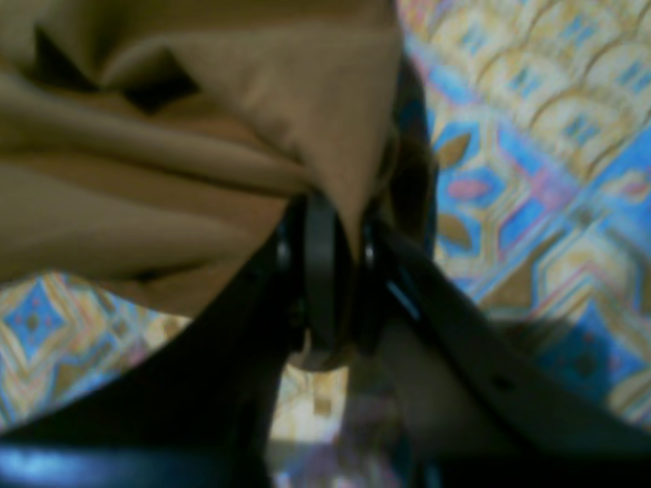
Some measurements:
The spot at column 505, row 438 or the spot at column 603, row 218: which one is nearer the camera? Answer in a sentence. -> Of the spot at column 505, row 438 and the spot at column 603, row 218, the camera is closer to the spot at column 505, row 438.
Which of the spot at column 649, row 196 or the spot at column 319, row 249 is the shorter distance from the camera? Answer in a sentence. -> Comparing how far the spot at column 649, row 196 and the spot at column 319, row 249 are from the camera, the nearer is the spot at column 319, row 249.
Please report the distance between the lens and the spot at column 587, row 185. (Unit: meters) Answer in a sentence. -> The camera sees the spot at column 587, row 185 at a depth of 0.134 m.
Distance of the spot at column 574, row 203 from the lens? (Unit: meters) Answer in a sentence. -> The camera sees the spot at column 574, row 203 at a depth of 0.135 m.
